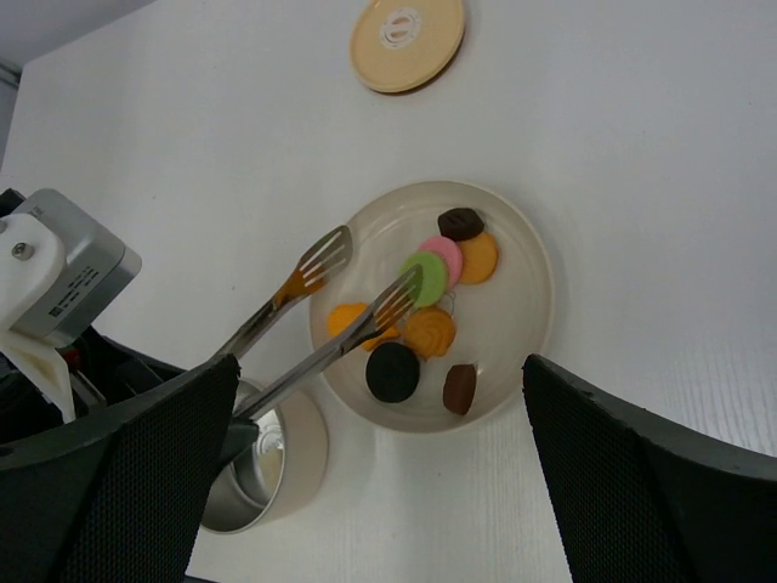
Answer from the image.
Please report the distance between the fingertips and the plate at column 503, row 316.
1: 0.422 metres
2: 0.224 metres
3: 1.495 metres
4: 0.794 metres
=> 2
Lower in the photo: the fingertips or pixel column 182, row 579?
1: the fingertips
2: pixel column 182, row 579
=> 2
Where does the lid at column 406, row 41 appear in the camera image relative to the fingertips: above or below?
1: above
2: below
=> 1
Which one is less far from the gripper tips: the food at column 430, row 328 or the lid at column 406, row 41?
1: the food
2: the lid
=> 1
